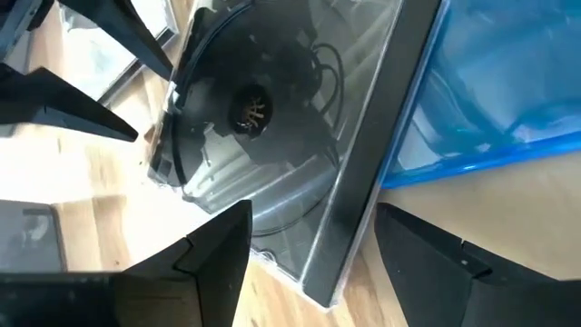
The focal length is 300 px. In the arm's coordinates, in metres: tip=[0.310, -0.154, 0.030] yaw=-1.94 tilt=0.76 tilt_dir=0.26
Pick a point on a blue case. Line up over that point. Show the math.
Blue case: at (497, 101)
Spot straight below the gripper: (333, 220)
Offset right in the image ≈ 0.062 m
Offset up in the image ≈ 0.037 m
Image right, in the arm's axes = (cos(yaw), sin(yaw)) = (cos(-1.94), sin(-1.94)) = (-0.361, -0.933)
Image up, in the arm's axes = (-sin(yaw), cos(yaw)) = (0.933, -0.361)
Move = offset right × image right + offset up × image up = 0.062 × (-0.361, -0.933) + 0.037 × (0.933, -0.361) = (0.012, -0.071) m
Goal = tip + move = (0.310, -0.154) + (0.012, -0.071) = (0.322, -0.225) m
Distance to move = √(0.012² + (-0.071)²) = 0.072 m
Lined up already (within 0.02 m)? 0.072 ≥ 0.02, so no
